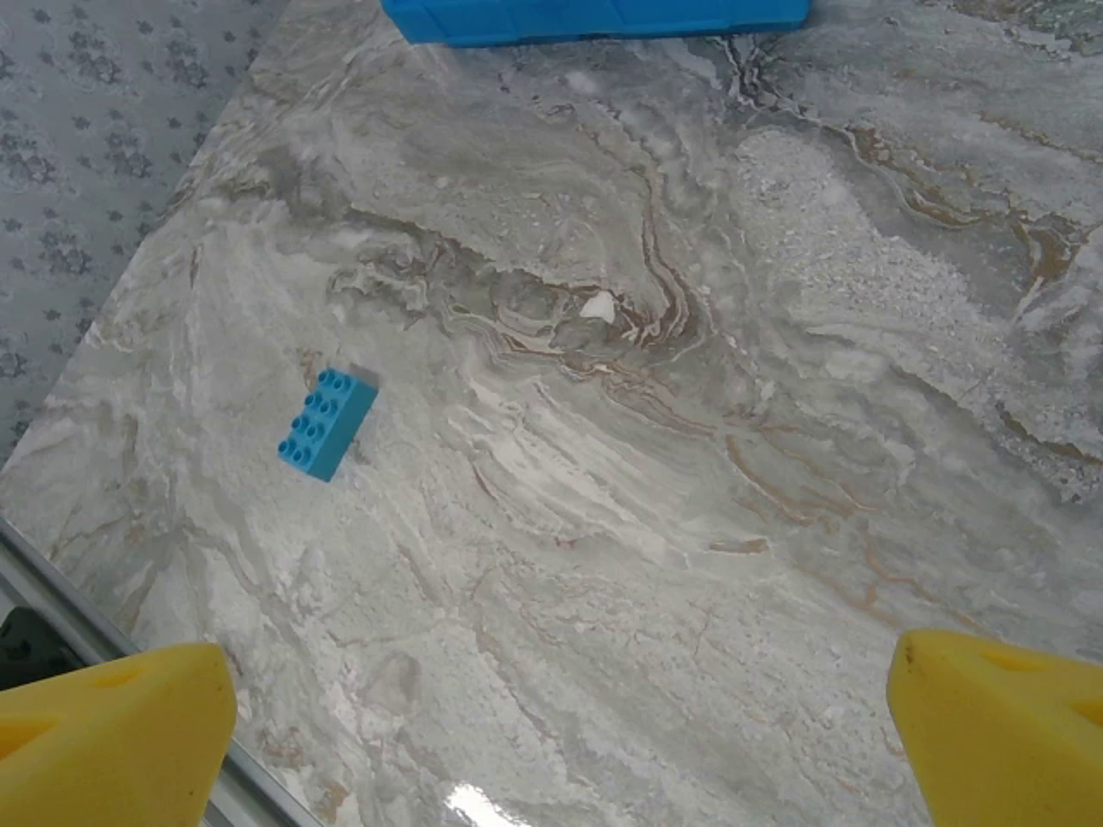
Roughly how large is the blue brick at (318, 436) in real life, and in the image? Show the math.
Physical size ≈ 6.0 cm
Edge pixels: (301, 469), (351, 378)
Size in the image = √((351 - 301)² + (469 - 378)²) = 104 px
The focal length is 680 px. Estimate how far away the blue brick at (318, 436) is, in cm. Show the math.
Distance = focal length · physical size / size in the image = 680 · 6.0 / 104 = 39.2 cm
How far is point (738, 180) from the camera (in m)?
0.353
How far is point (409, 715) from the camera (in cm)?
32.2
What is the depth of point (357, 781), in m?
0.321
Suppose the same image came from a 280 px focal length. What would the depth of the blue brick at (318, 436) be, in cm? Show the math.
Distance = focal length · physical size / size in the image = 280 · 6.0 / 104 = 16.2 cm
